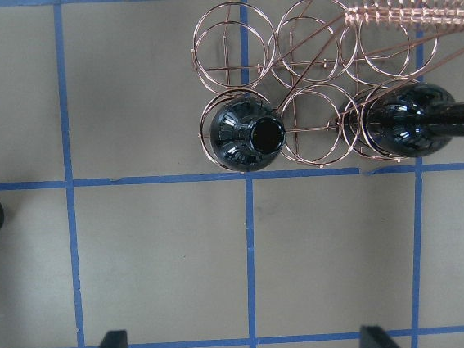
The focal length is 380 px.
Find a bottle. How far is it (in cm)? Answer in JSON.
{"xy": [246, 131], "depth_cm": 27.1}
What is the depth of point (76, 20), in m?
0.492
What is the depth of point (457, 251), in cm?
54.2
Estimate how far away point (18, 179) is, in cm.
51.1
